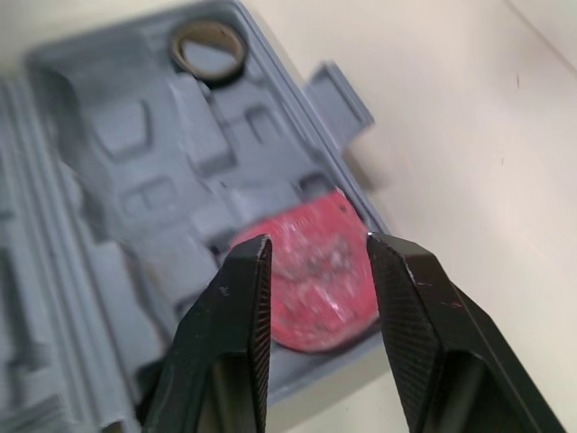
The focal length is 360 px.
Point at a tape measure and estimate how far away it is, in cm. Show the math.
Pixel: (311, 279)
Edge pixels: (286, 210), (346, 342)
Size in the image = sqrt((346 - 286)^2 + (342 - 210)^2) = 145 px
Actual size ≈ 5.9 cm
Depth = focal length * actual size / size in the image = 360 * 5.9 / 145 = 14.6 cm
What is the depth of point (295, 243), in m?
0.148
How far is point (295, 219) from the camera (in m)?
0.152
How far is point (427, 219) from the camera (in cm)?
18.3
